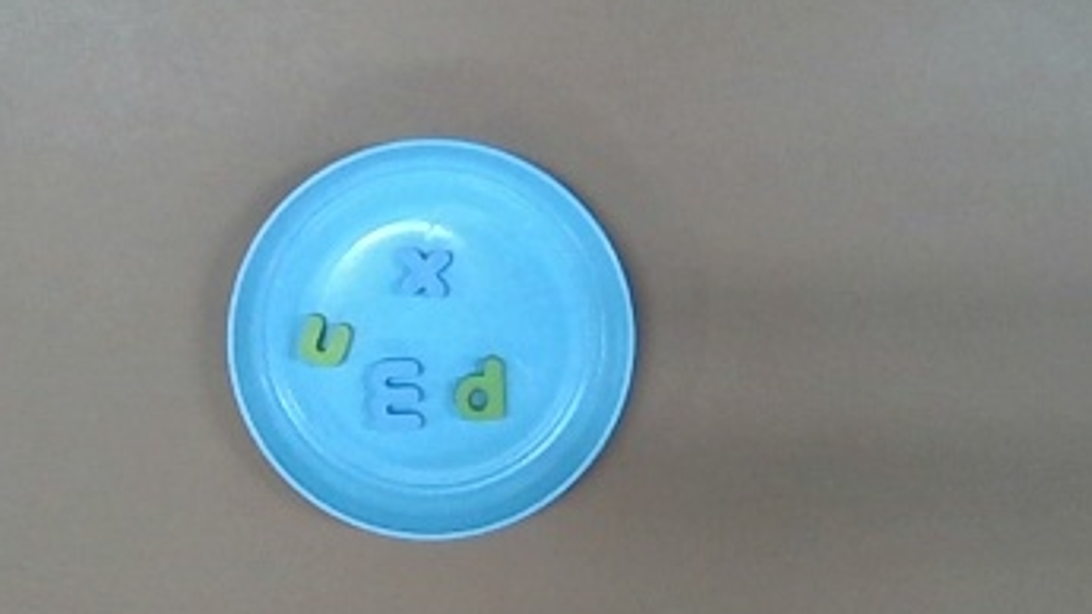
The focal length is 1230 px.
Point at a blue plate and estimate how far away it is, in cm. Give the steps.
Position in the image: (549, 432)
Edges: (226, 340), (634, 340)
Apparent size = 634 - 226 = 408 px
Real size ~ 20.1 cm
Distance from the camera = focal length * real size / apparent size = 1230 * 20.1 / 408 = 60.6 cm
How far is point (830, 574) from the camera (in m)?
0.649
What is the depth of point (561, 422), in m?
0.624
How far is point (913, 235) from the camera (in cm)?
62.5
